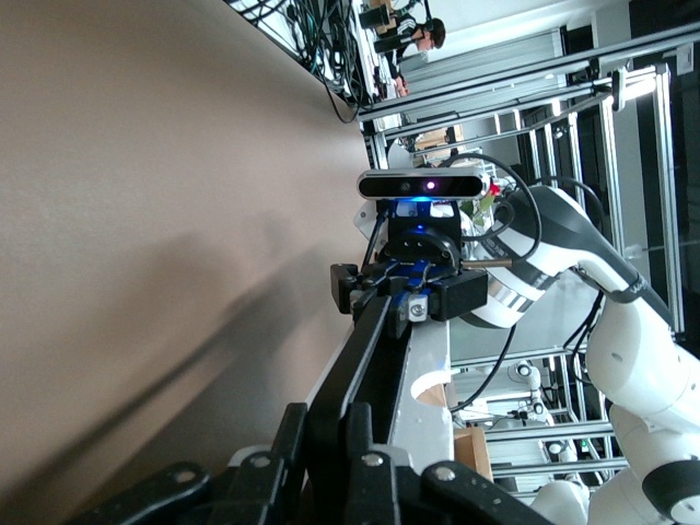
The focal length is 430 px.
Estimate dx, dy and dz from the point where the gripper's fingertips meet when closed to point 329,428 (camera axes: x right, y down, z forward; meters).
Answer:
(0.003, -0.009, -0.025)

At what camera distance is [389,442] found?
0.186m

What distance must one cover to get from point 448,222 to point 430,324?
101 mm

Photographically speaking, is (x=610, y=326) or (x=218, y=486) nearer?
(x=218, y=486)

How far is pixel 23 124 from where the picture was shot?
0.227 metres

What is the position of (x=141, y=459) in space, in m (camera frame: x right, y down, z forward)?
(-0.134, 0.122, 0.266)

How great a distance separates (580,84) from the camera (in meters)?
1.366

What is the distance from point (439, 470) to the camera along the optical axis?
4.33 inches

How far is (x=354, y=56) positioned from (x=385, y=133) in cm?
76.6

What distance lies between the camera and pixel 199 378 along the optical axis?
0.338 meters

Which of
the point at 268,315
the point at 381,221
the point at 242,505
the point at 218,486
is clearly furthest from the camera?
the point at 268,315

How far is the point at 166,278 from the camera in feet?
1.048

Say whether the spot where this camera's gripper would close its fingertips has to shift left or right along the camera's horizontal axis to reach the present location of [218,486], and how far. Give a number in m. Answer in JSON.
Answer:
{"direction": "left", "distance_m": 0.026}

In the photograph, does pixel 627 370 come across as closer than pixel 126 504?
No

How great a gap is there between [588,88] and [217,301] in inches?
57.20

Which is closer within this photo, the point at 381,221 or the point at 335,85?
the point at 381,221

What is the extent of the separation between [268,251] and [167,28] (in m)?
0.244

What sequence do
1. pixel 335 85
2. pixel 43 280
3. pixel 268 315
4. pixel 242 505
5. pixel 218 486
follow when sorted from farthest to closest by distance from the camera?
1. pixel 335 85
2. pixel 268 315
3. pixel 43 280
4. pixel 218 486
5. pixel 242 505

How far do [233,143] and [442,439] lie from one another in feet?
1.268

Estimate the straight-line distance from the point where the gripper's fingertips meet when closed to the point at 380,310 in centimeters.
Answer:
8.3

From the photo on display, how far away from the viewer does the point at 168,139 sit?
0.352m

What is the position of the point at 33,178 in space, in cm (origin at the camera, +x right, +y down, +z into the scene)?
(-17.3, -4.8, 22.7)

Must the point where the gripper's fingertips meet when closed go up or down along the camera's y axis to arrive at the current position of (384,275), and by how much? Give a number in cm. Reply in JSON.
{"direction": "up", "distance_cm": 5.7}

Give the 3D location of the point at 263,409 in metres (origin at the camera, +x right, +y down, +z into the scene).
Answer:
(-0.091, 0.144, 0.428)

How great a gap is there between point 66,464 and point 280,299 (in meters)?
0.313

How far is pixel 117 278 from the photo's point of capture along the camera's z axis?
27.3cm

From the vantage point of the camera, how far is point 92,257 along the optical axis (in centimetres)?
25.6
